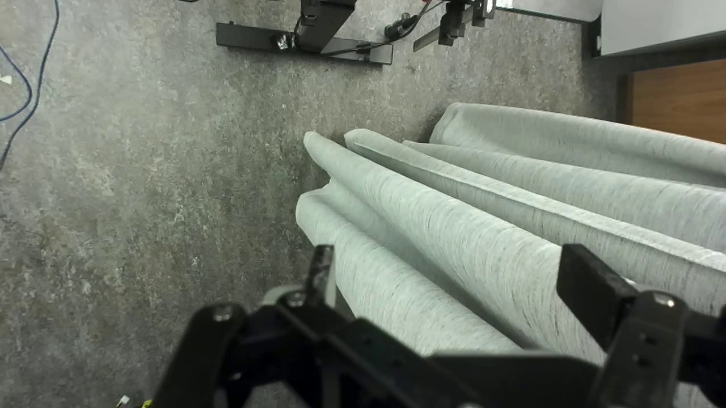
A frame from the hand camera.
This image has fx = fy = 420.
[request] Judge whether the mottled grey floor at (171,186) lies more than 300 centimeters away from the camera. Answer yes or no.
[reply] No.
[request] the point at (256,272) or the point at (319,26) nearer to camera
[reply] The point at (319,26).
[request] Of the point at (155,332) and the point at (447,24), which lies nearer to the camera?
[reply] The point at (447,24).
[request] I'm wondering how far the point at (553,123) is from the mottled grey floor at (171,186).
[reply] 116 centimeters.
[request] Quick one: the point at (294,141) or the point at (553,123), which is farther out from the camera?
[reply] The point at (294,141).
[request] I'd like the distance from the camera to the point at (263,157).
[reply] 142 centimeters.
